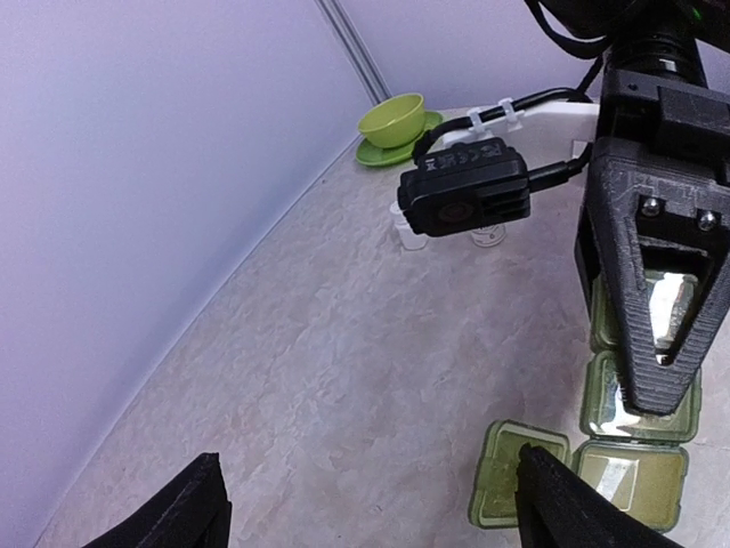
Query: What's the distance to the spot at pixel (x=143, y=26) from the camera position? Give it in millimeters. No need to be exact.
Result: approx. 444 millimeters
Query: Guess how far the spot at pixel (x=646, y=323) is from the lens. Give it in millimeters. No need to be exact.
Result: approx. 101 millimeters
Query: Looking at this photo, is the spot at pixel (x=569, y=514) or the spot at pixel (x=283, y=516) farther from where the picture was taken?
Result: the spot at pixel (x=283, y=516)
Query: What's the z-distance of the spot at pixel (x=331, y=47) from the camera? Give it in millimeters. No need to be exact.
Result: approx. 689 millimeters
